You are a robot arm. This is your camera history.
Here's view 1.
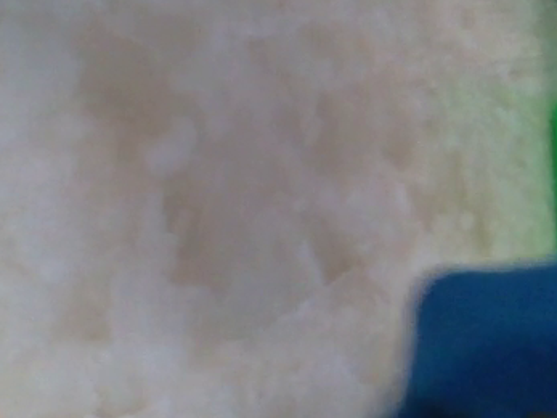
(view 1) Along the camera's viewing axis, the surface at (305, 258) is 27.9 cm out.
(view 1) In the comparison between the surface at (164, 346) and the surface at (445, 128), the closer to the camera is the surface at (164, 346).
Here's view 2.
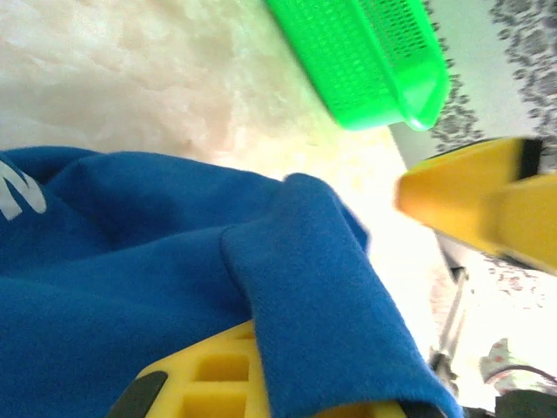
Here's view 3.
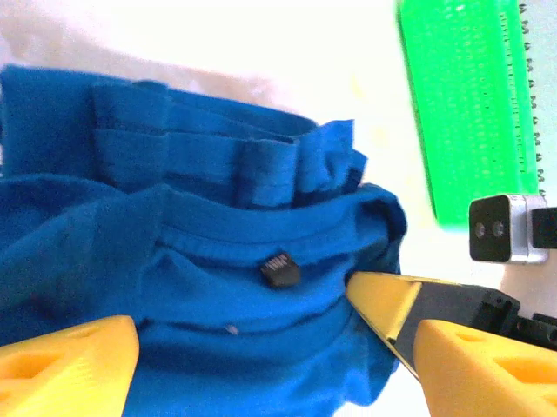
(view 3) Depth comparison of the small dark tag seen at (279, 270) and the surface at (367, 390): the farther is the surface at (367, 390).
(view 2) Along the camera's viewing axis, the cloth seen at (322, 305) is 6.7 cm out.
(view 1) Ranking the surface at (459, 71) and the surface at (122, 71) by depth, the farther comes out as the surface at (459, 71).
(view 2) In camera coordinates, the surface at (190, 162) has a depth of 18.8 cm.
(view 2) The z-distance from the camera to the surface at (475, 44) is 49.9 cm.
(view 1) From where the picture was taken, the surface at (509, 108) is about 45.8 cm away.
